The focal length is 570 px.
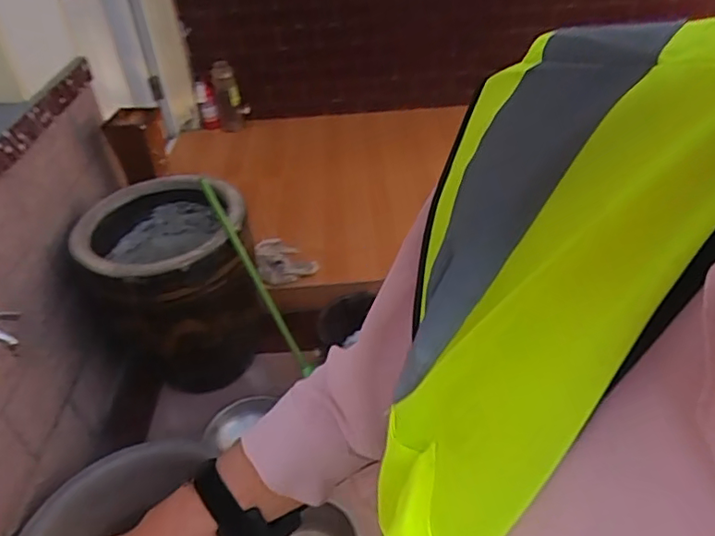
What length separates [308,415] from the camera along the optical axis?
44.0 cm

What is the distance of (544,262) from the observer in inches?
8.32

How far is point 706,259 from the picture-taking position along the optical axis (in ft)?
0.56

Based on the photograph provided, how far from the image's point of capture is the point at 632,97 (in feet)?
0.63

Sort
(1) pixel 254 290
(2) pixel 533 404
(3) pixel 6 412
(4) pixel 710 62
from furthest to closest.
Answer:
(1) pixel 254 290 → (3) pixel 6 412 → (2) pixel 533 404 → (4) pixel 710 62

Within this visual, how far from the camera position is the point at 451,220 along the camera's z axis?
0.846 ft

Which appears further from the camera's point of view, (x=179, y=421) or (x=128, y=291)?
(x=179, y=421)

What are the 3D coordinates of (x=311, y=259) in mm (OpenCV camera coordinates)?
(-182, -35, 2247)

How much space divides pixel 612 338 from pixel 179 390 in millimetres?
1768

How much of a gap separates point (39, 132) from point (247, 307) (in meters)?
0.73

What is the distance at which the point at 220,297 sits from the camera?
5.124 feet

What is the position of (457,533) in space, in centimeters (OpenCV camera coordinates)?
(4.4, 11.6, 24.8)

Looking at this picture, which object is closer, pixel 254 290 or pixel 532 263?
pixel 532 263

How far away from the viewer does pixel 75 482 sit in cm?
138.4

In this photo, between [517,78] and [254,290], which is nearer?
[517,78]

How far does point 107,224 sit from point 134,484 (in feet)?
2.53

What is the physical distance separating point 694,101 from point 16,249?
1547mm

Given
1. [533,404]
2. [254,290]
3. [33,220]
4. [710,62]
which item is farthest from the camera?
[254,290]

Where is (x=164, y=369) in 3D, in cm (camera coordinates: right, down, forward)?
(-56.7, 29.8, 166.3)

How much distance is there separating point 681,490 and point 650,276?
6.8 centimetres

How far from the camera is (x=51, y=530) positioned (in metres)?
1.35

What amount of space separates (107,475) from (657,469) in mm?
1502

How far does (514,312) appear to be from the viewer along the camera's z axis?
222 mm
